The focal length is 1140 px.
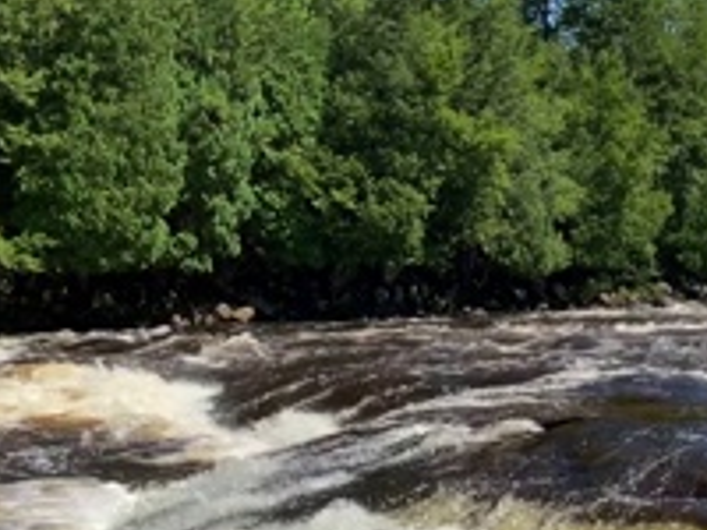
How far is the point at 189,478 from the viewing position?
14698 mm

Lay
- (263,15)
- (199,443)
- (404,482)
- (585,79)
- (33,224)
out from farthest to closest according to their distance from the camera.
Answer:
(585,79), (263,15), (33,224), (199,443), (404,482)

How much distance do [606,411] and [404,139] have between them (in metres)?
25.8

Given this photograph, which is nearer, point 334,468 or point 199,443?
point 334,468

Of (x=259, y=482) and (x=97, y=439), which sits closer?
(x=259, y=482)

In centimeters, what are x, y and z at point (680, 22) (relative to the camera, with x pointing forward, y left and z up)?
(6169, -1801, 1331)

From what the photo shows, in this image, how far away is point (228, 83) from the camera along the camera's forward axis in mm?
38617

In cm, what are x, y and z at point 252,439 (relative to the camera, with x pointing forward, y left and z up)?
(1734, 149, -263)

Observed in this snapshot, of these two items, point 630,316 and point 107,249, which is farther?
point 630,316

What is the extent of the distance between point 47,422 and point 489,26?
2941 centimetres

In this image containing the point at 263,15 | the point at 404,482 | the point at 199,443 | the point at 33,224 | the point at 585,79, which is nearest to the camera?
the point at 404,482

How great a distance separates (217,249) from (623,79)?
978 inches

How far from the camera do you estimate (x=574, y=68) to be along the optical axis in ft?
181

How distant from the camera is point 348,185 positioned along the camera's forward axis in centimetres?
3974

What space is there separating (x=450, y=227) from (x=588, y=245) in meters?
8.94

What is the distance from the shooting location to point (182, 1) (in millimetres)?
37360

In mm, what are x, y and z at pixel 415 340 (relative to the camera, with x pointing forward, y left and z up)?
(30592, -1701, -2030)

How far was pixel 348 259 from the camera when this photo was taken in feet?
133

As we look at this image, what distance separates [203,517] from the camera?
12.3m

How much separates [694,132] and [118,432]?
42500 millimetres

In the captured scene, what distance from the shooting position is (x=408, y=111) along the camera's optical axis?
41103mm

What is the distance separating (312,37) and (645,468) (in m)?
33.0

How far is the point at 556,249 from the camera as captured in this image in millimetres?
43759
